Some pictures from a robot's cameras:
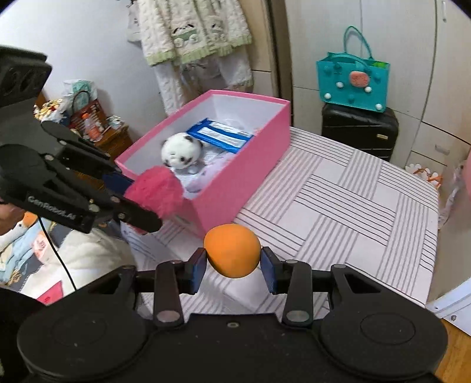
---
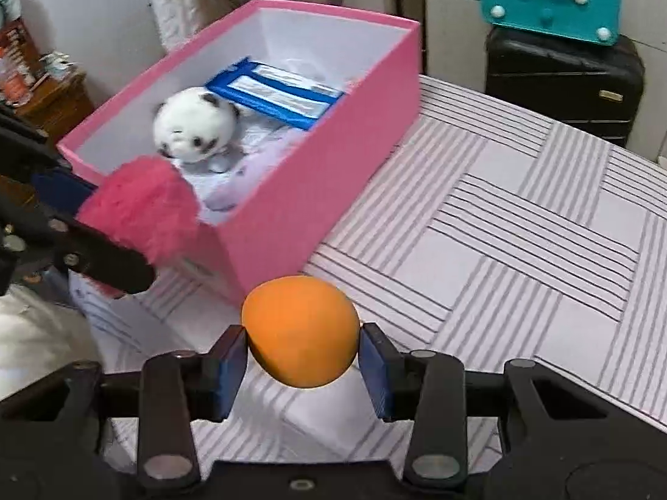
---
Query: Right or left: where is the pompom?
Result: left
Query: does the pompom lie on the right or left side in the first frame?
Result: left
